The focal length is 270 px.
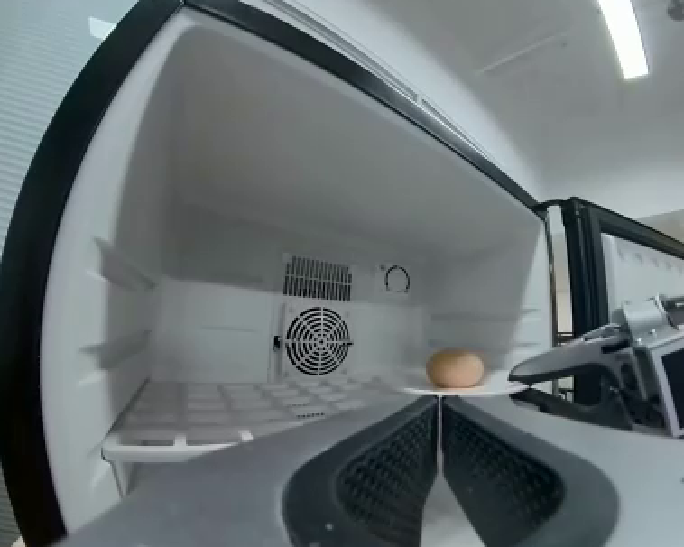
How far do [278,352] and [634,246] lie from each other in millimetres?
493

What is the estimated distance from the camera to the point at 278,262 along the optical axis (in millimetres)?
328

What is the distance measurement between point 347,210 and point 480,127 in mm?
2148

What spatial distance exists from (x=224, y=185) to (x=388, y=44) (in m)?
1.71

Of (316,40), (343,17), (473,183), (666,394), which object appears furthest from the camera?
(343,17)

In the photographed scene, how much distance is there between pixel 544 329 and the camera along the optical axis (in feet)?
0.81

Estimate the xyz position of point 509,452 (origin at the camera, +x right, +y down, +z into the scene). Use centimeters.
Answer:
(4.4, 5.3, 5.9)

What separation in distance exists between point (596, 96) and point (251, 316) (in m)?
3.32

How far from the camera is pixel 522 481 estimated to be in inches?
2.11

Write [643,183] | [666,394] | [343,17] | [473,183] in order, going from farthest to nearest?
1. [643,183]
2. [343,17]
3. [473,183]
4. [666,394]

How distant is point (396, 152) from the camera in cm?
18.6

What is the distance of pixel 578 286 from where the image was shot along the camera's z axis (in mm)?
221

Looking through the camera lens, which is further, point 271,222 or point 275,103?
point 271,222

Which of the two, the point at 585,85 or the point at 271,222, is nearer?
the point at 271,222

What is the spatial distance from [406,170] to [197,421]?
0.749ft

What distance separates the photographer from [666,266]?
243mm

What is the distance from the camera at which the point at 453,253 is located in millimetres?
369

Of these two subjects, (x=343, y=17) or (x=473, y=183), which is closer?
(x=473, y=183)

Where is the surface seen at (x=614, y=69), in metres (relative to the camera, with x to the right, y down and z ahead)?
(2.216, -1.868, 1.229)

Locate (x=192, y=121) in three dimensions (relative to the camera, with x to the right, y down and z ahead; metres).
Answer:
(-0.097, -0.090, 0.157)

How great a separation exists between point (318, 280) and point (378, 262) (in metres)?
0.10

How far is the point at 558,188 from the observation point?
2293 mm

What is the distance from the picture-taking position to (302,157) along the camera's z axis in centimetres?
19.8
